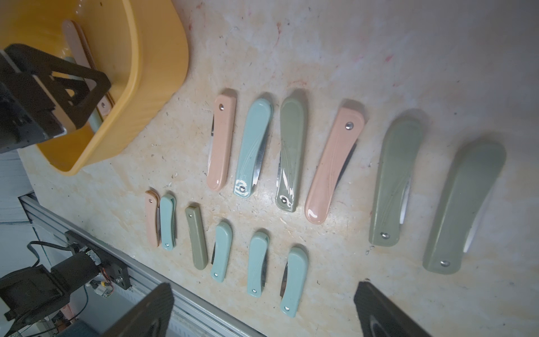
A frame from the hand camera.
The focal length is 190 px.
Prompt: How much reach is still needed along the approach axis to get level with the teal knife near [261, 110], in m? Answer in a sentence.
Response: The forward distance from the fingertips along the tool axis to the teal knife near [261, 110] is 0.114 m.

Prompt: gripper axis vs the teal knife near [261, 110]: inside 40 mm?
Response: no

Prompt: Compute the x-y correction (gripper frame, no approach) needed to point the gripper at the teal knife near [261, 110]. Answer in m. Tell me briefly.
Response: Go 0.006 m left and 0.063 m up.

